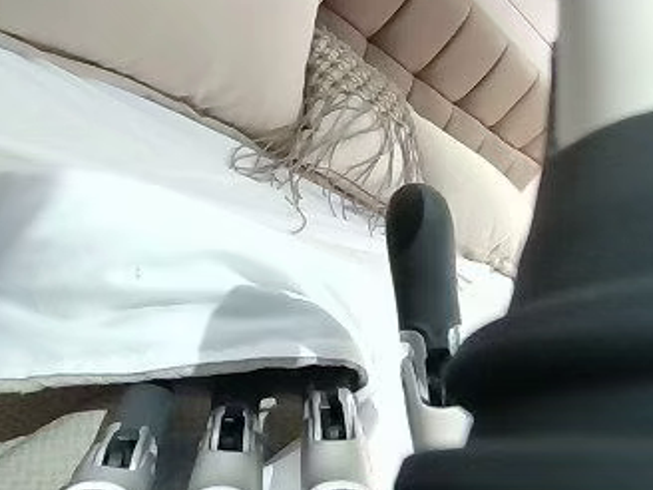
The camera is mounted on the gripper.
Question: I'd like to know which is nearer the camera: point (329, 74) or point (488, 114).
(A) point (488, 114)
(B) point (329, 74)
Answer: B

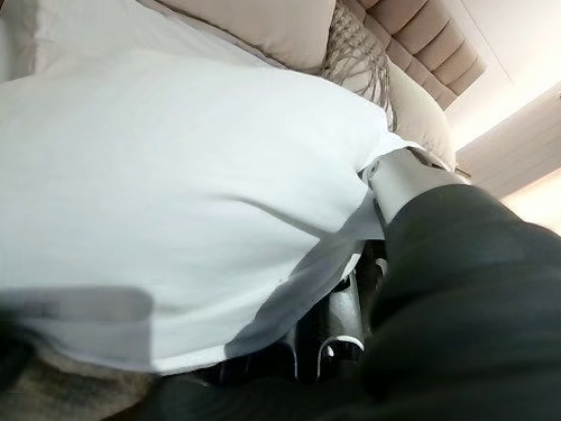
Question: I'd like to know which is nearer the camera: point (238, 34) or point (557, 23).
(A) point (238, 34)
(B) point (557, 23)
Answer: A

